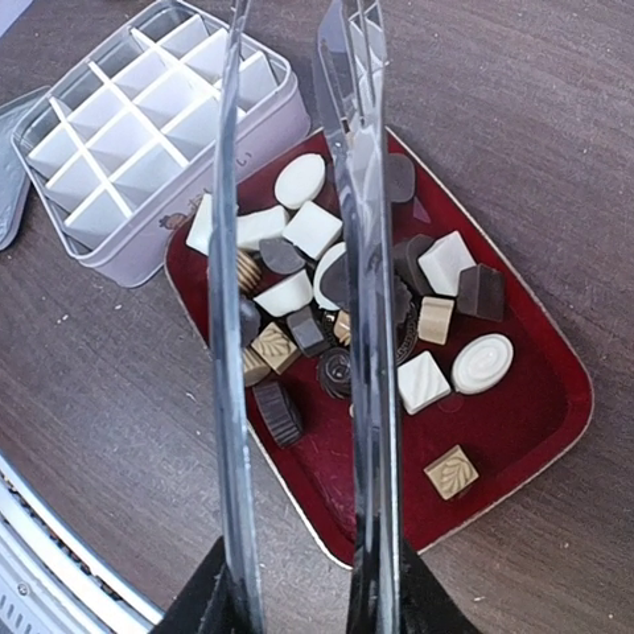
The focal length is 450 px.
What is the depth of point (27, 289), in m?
0.32
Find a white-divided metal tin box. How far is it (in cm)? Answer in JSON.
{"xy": [115, 148], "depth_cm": 28.6}
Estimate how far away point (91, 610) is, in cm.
24.4
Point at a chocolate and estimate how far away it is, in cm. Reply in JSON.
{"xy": [478, 293], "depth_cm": 21.8}
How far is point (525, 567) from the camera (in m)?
0.20
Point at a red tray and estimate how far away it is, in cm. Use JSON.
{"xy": [514, 428], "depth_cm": 22.3}
